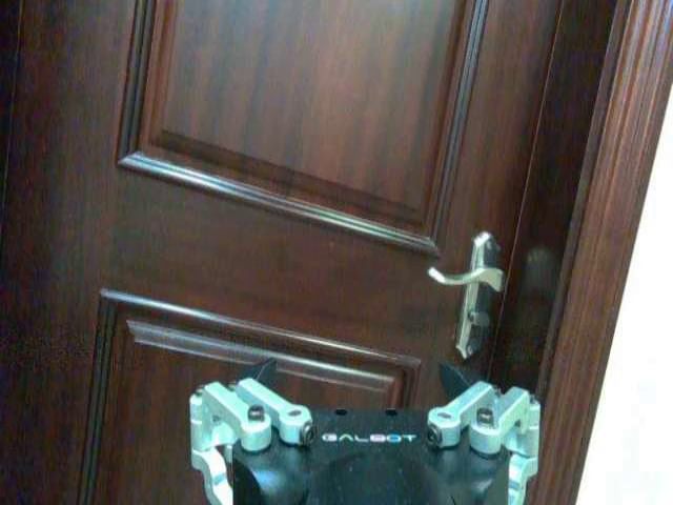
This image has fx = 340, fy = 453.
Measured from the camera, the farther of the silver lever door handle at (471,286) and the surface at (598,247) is the silver lever door handle at (471,286).
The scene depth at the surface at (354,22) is 45.6 centimetres.
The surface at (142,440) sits 46.4 centimetres from the camera.
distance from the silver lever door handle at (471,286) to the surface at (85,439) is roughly 55.3 centimetres
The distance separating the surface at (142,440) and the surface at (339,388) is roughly 27.3 centimetres.
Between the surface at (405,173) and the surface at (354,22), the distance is 16.6 centimetres.
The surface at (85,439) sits 45.3 centimetres from the camera.
